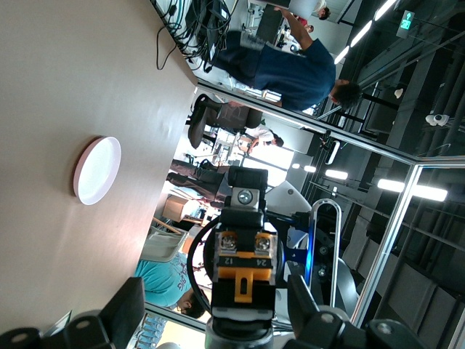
Prompt: what's the side-to-side gap from the fingers to the switch
Response: right 16mm

Prompt: Looking at this wrist-camera photo, should the end effector go up or down to be pointed right at the switch?
Response: up

